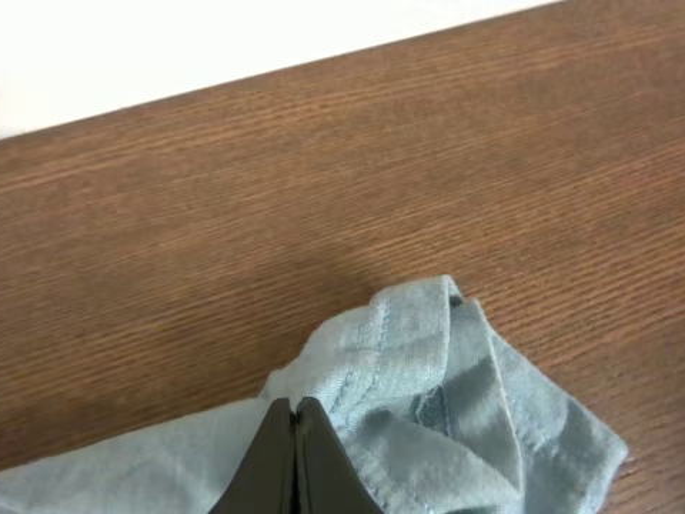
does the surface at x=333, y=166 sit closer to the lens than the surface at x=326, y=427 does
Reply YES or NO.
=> NO
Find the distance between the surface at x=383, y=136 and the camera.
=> 18.6 cm
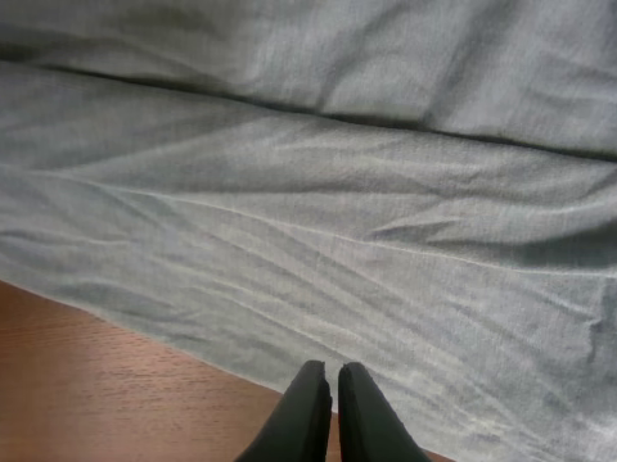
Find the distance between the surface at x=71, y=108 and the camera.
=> 18.7 cm
